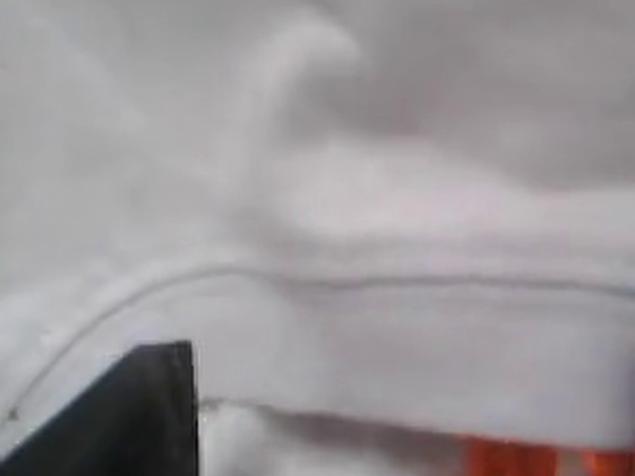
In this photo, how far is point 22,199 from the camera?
162 millimetres

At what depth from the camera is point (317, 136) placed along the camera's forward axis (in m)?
0.14

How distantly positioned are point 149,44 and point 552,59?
56mm

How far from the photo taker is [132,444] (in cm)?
10.0

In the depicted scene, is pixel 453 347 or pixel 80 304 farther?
pixel 80 304

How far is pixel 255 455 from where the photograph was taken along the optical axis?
0.15m

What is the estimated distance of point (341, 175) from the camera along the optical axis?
137mm

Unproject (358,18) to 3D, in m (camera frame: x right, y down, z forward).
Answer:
(0.005, -0.027, 0.128)

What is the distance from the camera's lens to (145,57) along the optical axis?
0.15 meters

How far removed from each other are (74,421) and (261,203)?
4.8cm

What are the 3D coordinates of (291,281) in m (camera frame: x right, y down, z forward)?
(-0.003, 0.006, 0.140)

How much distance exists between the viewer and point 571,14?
119 mm

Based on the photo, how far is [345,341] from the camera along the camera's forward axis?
0.14m

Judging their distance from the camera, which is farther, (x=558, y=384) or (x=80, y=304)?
(x=80, y=304)

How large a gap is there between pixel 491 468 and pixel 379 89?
0.175 feet

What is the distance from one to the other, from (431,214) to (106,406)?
4.8 cm
